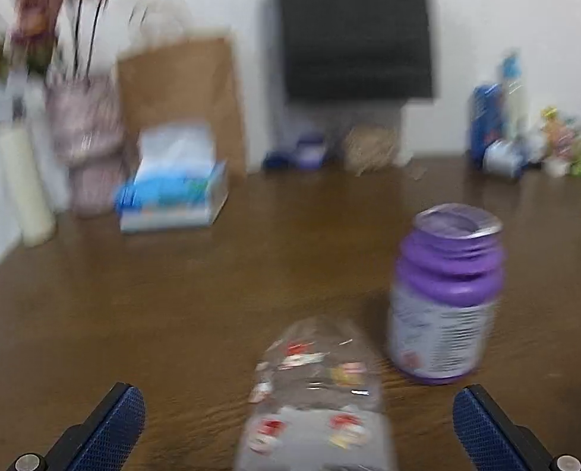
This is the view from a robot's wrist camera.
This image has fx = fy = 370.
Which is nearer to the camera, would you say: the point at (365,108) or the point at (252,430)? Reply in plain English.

The point at (252,430) is closer to the camera.

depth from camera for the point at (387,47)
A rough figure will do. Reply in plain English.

I'd say 52 cm.

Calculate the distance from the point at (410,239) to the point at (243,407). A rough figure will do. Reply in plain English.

Roughly 14 cm.

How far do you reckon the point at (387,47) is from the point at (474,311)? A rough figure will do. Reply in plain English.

roughly 49 cm

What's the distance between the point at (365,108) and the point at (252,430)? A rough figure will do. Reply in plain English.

Somewhere around 59 cm.

